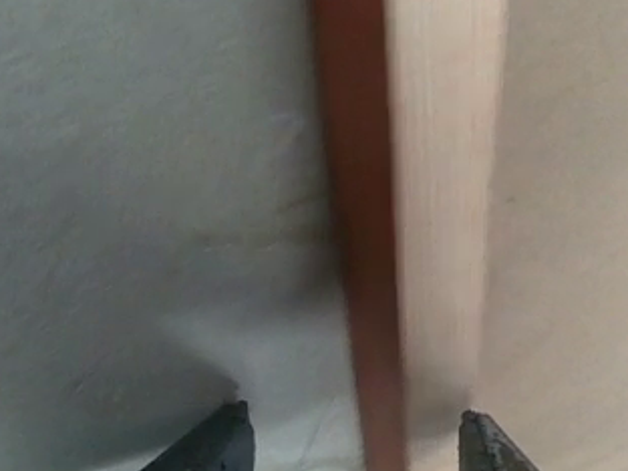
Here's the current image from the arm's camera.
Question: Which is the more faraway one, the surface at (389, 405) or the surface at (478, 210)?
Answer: the surface at (389, 405)

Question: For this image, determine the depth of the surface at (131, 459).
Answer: 14 centimetres

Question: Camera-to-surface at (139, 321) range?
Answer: 12 centimetres

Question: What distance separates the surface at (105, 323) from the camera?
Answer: 12 centimetres

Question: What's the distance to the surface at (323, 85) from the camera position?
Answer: 11 centimetres

